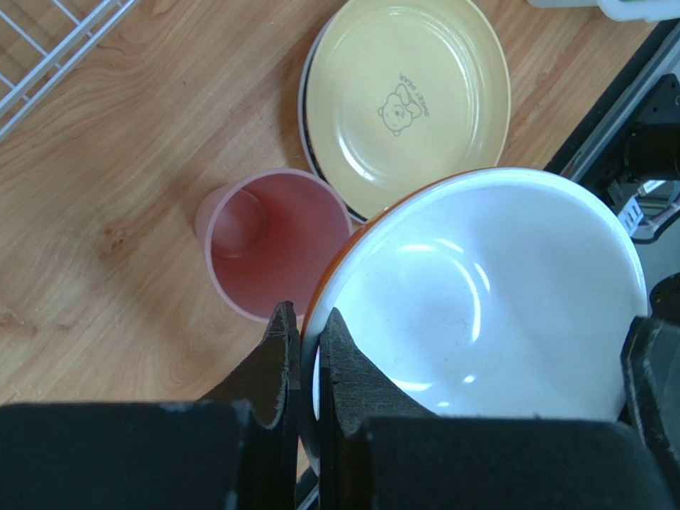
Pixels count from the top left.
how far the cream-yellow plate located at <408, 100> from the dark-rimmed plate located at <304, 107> 10.4 cm
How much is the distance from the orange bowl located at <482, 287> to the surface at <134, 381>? 29.7 cm
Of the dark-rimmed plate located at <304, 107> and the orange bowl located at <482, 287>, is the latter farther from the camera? no
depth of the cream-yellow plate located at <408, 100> 40.6 cm
